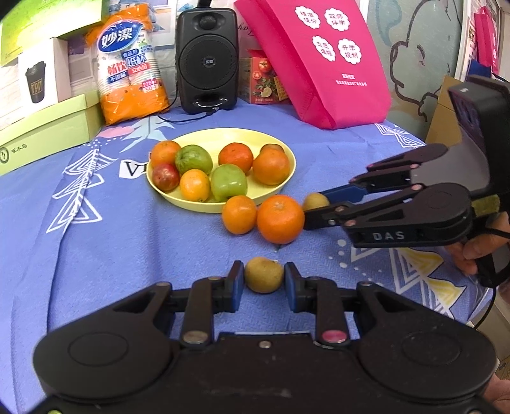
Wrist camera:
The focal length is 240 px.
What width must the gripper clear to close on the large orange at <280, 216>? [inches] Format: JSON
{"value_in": 1.5}

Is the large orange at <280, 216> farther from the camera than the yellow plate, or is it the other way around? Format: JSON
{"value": "yellow plate"}

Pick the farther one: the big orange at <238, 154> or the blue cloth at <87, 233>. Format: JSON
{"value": "big orange"}

